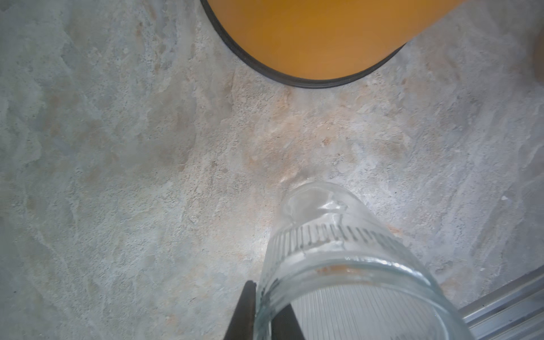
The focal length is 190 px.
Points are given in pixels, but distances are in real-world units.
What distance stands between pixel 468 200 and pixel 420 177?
0.211 ft

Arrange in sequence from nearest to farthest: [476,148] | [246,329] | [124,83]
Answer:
[246,329]
[124,83]
[476,148]

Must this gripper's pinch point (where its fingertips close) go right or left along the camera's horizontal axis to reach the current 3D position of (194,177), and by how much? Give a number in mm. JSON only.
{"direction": "left", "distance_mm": 72}

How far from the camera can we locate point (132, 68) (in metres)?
0.18

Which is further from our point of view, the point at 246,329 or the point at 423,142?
the point at 423,142

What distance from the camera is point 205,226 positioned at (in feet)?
0.68

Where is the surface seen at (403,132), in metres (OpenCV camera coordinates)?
(0.144, -0.044, 0.197)

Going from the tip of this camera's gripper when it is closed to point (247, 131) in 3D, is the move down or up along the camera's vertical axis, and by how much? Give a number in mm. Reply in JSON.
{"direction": "up", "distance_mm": 94}

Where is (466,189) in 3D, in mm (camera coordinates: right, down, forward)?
(223, 12, 209)

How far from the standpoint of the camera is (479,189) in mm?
210

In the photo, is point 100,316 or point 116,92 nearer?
point 116,92

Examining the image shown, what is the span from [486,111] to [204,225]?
0.32 m

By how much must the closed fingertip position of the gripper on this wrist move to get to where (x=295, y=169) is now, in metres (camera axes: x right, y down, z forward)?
(0.032, -0.059, 0.103)

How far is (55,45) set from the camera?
173 mm

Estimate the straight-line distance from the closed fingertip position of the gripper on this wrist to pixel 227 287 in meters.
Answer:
0.15

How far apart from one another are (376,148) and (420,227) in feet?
0.33

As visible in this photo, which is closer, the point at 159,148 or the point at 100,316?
the point at 159,148

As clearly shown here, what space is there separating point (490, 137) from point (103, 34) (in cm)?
39.5

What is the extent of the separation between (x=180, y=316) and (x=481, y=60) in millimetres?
408

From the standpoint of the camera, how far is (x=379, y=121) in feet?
0.64

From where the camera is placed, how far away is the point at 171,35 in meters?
0.17

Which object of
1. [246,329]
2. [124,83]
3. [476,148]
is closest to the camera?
[246,329]

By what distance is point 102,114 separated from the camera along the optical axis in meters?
0.18

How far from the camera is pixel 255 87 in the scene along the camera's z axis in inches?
7.25

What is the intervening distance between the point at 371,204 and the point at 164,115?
0.762 ft

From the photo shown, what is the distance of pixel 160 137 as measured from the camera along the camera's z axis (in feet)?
0.62

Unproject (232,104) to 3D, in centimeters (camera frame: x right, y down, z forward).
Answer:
(-3.1, -6.7, 18.6)
